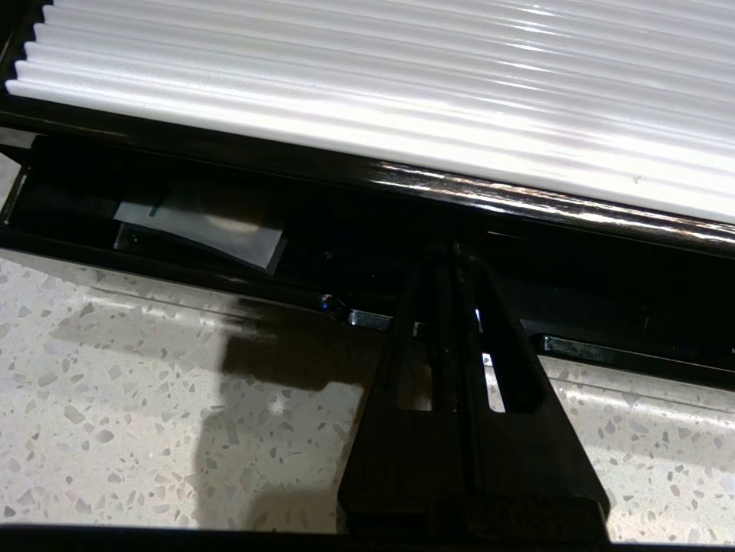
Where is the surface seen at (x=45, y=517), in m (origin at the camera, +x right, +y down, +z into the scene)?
(-0.093, 0.070, 0.149)

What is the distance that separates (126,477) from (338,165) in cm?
11.7

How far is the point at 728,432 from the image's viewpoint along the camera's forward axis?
0.14 meters

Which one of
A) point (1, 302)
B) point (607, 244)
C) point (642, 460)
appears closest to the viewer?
point (607, 244)

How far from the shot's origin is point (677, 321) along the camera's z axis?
140 millimetres

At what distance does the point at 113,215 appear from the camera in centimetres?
14.6

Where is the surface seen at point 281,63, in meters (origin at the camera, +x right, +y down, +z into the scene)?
(-0.018, -0.045, 0.107)

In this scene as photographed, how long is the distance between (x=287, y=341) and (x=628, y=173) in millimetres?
109

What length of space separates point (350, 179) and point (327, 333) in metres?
0.07

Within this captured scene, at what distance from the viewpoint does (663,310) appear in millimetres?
140

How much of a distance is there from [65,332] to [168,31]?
103mm

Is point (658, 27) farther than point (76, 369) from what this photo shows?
No

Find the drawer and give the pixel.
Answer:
(146, 253)

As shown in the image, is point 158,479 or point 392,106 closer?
point 392,106

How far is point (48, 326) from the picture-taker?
0.17 m

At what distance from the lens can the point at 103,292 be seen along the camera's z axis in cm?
16.7

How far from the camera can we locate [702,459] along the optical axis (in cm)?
14.2

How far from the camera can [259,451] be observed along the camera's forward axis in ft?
0.49
